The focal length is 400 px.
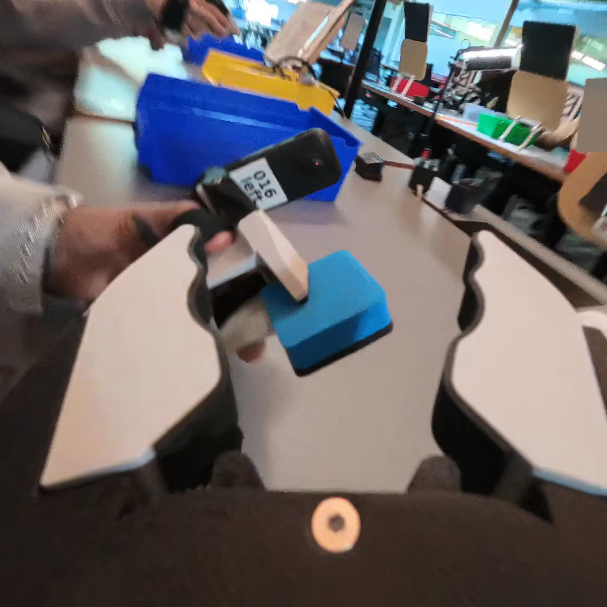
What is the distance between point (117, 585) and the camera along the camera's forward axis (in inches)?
2.05

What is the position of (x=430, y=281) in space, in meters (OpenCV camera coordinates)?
(0.159, -0.031, 0.477)

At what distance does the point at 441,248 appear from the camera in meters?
0.565

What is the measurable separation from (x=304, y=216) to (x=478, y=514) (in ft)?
1.663

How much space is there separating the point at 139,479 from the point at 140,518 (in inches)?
0.43

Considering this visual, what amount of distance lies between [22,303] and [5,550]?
0.851ft

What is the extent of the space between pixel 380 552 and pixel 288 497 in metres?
0.013

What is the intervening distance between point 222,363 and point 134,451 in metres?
0.020

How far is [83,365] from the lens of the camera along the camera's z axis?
0.082 m

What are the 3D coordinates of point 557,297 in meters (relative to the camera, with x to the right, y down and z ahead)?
(0.061, -0.002, 0.091)

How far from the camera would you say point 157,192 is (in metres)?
0.487

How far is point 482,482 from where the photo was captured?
0.239 ft

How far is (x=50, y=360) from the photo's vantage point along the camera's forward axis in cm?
8.4

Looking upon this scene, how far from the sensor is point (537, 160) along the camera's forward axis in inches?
68.01

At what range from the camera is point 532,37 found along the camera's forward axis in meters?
1.630

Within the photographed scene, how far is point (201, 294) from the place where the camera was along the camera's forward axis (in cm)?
10.3

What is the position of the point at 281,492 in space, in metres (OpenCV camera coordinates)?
(-0.002, 0.025, 0.058)
